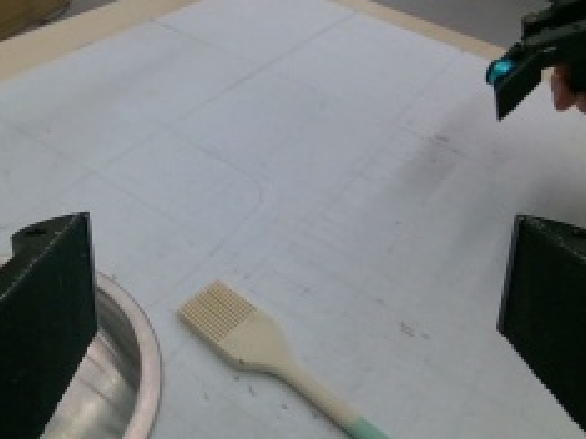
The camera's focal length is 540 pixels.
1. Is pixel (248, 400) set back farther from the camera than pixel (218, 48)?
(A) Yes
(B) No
(B) No
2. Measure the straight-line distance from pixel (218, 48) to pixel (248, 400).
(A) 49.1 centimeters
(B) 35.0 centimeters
(B) 35.0 centimeters
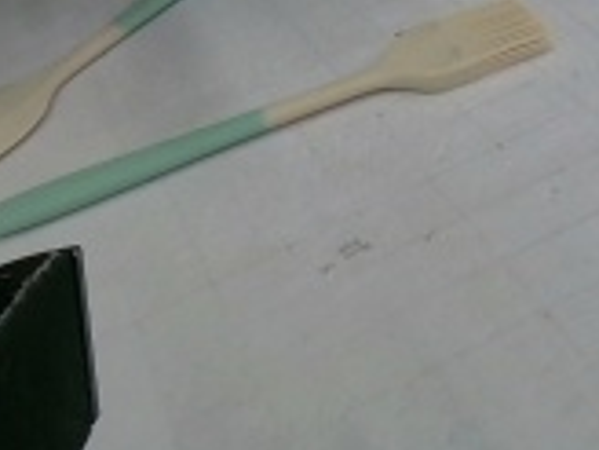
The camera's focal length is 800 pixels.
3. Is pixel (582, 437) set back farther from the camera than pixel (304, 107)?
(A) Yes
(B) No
(B) No
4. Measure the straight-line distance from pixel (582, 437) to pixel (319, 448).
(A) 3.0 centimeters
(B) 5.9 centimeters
(B) 5.9 centimeters
